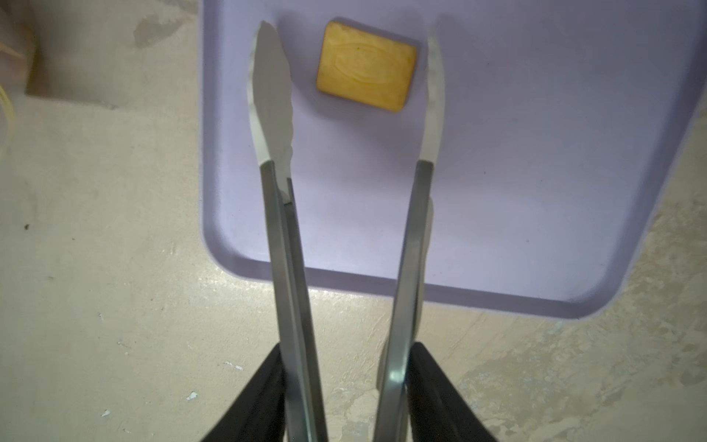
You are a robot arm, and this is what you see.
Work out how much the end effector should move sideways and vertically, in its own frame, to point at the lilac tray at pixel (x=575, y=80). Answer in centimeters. right by 14.9 centimeters and up by 9.1 centimeters
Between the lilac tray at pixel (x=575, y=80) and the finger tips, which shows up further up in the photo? the lilac tray at pixel (x=575, y=80)
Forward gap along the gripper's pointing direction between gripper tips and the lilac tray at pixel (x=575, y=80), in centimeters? 12.5 centimeters
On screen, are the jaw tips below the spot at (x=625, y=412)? no
